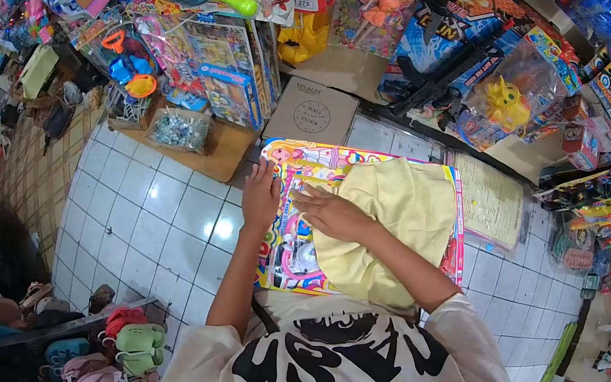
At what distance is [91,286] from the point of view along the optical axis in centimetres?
90.6

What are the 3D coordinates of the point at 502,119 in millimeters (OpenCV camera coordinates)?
(528, -192, 496)

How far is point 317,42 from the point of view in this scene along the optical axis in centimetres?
71.7

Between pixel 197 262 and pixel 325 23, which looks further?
pixel 197 262

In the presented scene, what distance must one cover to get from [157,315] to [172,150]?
735 mm

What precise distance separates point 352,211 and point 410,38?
49.0 centimetres

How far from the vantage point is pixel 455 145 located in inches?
42.91

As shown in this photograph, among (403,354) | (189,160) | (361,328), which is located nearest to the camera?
(403,354)

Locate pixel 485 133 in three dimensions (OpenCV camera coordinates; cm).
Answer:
(65.0, -20.8, 71.4)

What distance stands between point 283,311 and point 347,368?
212 mm

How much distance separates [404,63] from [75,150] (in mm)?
1826

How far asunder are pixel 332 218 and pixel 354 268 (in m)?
0.104

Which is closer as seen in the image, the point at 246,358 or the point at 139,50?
the point at 246,358

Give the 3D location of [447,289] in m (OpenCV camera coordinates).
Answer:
(0.228, 0.158, 0.334)

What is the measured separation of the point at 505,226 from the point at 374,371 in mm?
1182

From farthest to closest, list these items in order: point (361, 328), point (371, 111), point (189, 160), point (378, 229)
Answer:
point (371, 111) → point (189, 160) → point (378, 229) → point (361, 328)

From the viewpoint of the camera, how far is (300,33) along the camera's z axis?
672mm

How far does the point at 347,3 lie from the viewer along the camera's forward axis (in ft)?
1.505

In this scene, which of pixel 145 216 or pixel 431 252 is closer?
pixel 431 252

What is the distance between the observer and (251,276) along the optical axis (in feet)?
1.305

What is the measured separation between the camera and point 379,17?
490 millimetres

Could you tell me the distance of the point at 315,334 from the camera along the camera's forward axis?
28.4 centimetres

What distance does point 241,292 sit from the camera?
1.230 feet
